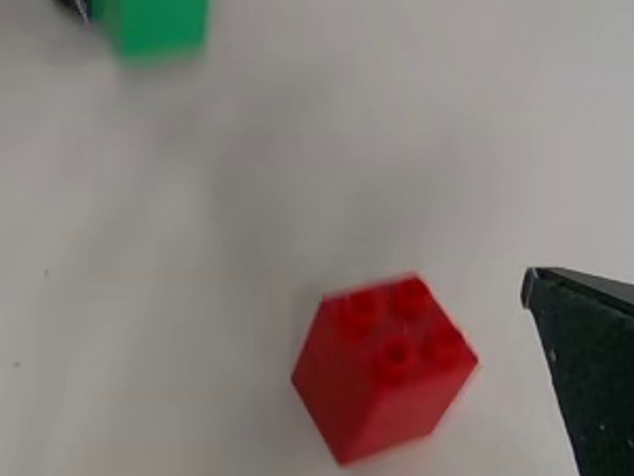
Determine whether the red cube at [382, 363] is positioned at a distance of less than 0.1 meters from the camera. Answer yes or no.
no
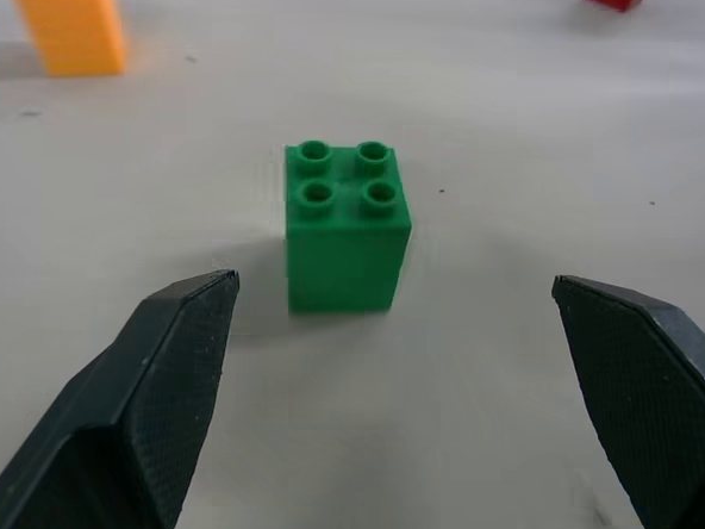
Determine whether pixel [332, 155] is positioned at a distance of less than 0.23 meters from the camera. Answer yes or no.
yes
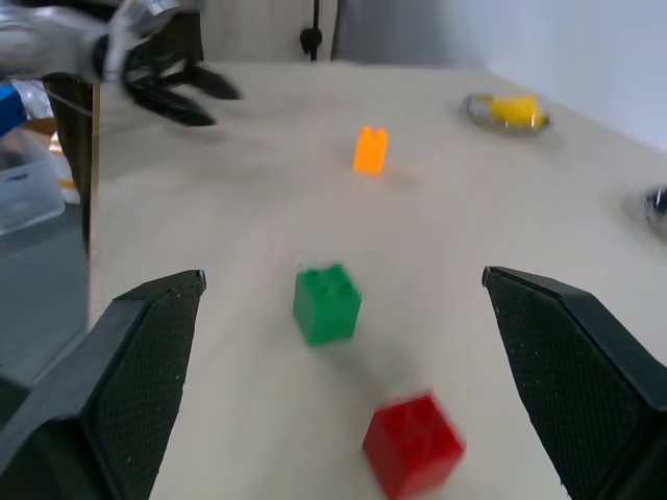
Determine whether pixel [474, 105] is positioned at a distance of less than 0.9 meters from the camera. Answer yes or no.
yes
